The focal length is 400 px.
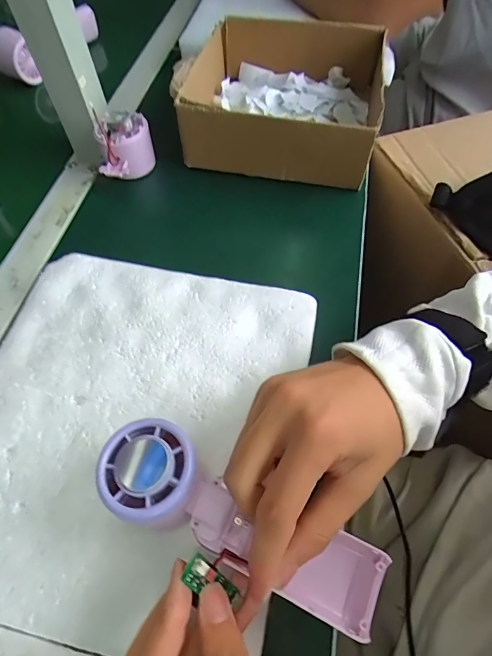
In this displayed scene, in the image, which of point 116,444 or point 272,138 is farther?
point 272,138

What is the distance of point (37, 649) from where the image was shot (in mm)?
226

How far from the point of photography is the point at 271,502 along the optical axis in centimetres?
19.0

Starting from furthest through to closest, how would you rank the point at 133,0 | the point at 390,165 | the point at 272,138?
the point at 133,0 → the point at 390,165 → the point at 272,138

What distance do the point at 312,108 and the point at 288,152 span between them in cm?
10.8

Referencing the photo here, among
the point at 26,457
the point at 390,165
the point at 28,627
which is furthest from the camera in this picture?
the point at 390,165

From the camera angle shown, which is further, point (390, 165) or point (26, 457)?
point (390, 165)

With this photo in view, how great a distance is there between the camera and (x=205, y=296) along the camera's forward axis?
351 millimetres

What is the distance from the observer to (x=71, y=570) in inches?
9.61

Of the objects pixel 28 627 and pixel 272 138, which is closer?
pixel 28 627

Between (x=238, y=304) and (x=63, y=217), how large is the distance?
217mm

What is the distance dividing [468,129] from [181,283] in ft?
1.367

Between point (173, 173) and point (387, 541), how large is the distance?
1.418 feet

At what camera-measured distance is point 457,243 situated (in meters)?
0.394

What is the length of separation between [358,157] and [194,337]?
0.237 m

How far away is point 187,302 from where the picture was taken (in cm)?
34.9

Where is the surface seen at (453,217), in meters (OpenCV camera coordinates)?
(0.204, -0.109, 0.393)

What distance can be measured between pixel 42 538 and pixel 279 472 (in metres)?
0.170

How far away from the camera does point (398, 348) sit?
242mm

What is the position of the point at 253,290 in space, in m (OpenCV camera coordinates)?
(0.006, -0.033, 0.353)

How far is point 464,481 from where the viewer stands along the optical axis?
0.382 meters

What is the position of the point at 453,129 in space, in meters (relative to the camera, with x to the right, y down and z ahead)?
(0.260, -0.248, 0.501)

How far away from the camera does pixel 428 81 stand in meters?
0.728
